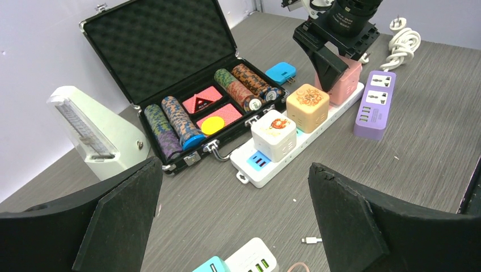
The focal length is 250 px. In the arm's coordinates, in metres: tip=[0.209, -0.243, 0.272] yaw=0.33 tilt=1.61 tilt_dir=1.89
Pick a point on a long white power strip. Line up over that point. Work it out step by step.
Long white power strip: pixel (257, 169)
Going straight down, the gripper lands: below the picture
Gap right in the picture: about -0.016 m
Gap up in the picture: about 0.154 m
Picture right, in the arm's axes = (cos(yaw), sin(yaw)) = (cos(0.33), sin(0.33)) = (0.946, 0.324)
Picture up, in the arm's axes = (-sin(yaw), cos(yaw)) = (-0.324, 0.946)
Move = gap right * picture right + gap up * picture up = -0.016 * (0.946, 0.324) + 0.154 * (-0.324, 0.946) = (-0.065, 0.140) m
New position = tip + move = (0.209, -0.243) + (-0.065, 0.140) = (0.144, -0.103) m
Distance to move = sqrt((-0.065)^2 + 0.140^2) = 0.154 m
Lined up to begin with (within 0.02 m)? 0.154 >= 0.02, so no
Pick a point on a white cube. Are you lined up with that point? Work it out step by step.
White cube: pixel (274, 131)
Going straight down, the gripper lands: below the picture
Gap right in the picture: about 0.022 m
Gap up in the picture: about 0.179 m
Picture right, in the arm's axes = (cos(yaw), sin(yaw)) = (cos(0.33), sin(0.33)) = (0.946, 0.324)
Picture up, in the arm's axes = (-sin(yaw), cos(yaw)) = (-0.324, 0.946)
Move = gap right * picture right + gap up * picture up = 0.022 * (0.946, 0.324) + 0.179 * (-0.324, 0.946) = (-0.037, 0.176) m
New position = tip + move = (0.209, -0.243) + (-0.037, 0.176) = (0.172, -0.067) m
Distance to move = sqrt((-0.037)^2 + 0.176^2) = 0.180 m
Lined up (within 0.02 m)? 0.180 >= 0.02, so no
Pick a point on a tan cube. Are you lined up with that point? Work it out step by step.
Tan cube: pixel (308, 101)
Going straight down, the gripper lands: below the picture
Gap right in the picture: about 0.084 m
Gap up in the picture: about 0.232 m
Picture right, in the arm's axes = (cos(yaw), sin(yaw)) = (cos(0.33), sin(0.33)) = (0.946, 0.324)
Picture up, in the arm's axes = (-sin(yaw), cos(yaw)) = (-0.324, 0.946)
Move = gap right * picture right + gap up * picture up = 0.084 * (0.946, 0.324) + 0.232 * (-0.324, 0.946) = (0.004, 0.247) m
New position = tip + move = (0.209, -0.243) + (0.004, 0.247) = (0.213, 0.004) m
Distance to move = sqrt(0.004^2 + 0.247^2) = 0.247 m
Lined up (within 0.02 m)? 0.247 >= 0.02, so no
